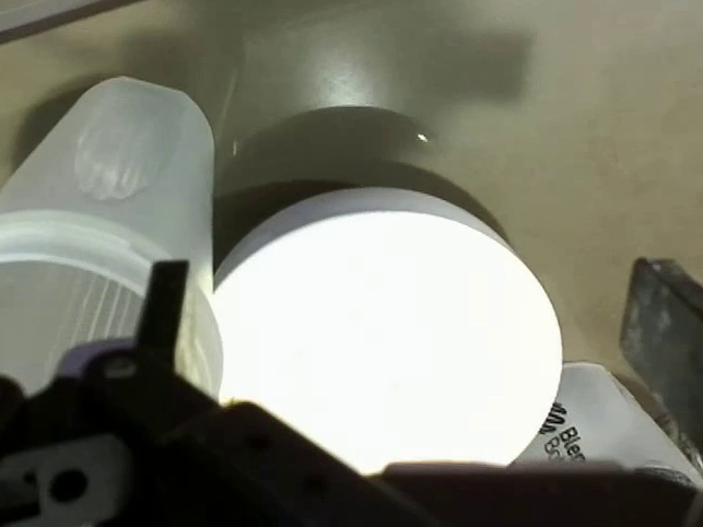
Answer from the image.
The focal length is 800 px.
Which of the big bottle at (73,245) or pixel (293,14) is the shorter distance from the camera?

the big bottle at (73,245)

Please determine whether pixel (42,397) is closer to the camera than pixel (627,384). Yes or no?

yes

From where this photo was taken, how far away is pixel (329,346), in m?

0.353 meters

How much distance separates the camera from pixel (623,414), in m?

0.422 meters

